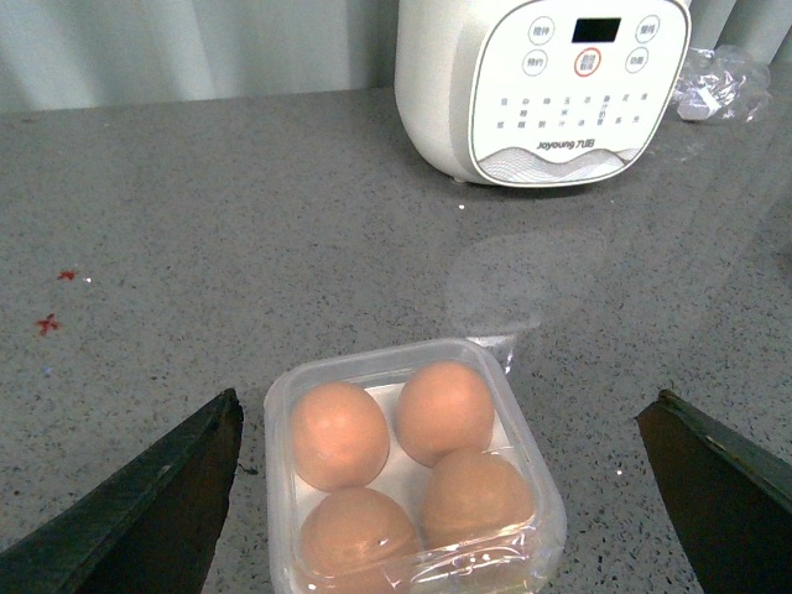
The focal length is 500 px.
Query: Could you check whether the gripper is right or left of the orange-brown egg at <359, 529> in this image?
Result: right
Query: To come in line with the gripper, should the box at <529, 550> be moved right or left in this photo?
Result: left
